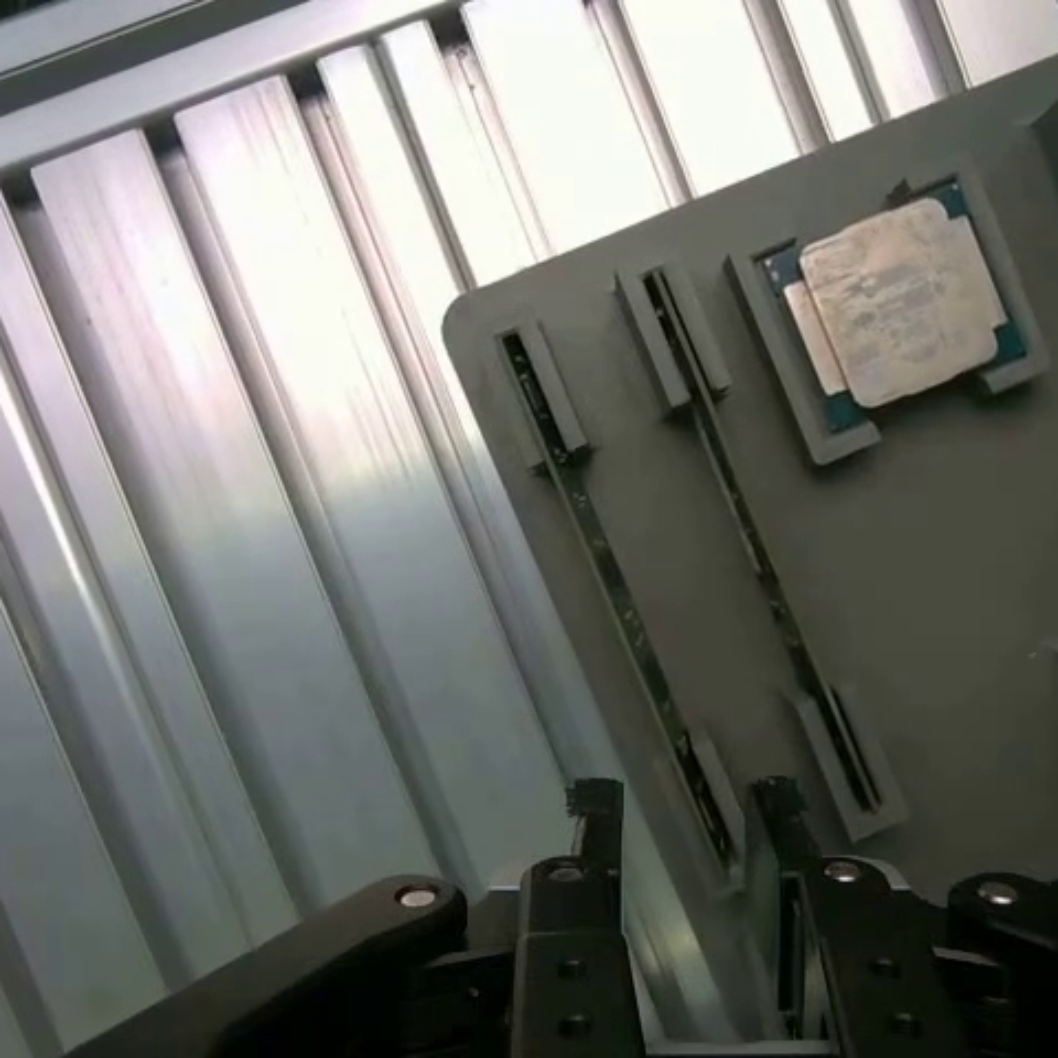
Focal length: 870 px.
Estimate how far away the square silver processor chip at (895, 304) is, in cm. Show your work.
True size ≈ 4.4 cm
Endpoints: (863, 221), (928, 389)
Apparent size = √((928 − 863)² + (389 − 221)²) = 180 px
Depth = focal length × true size / apparent size = 870 × 4.4 / 180 = 21.3 cm
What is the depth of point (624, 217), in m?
0.229
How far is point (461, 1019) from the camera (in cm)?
9.6
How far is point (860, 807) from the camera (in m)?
0.206
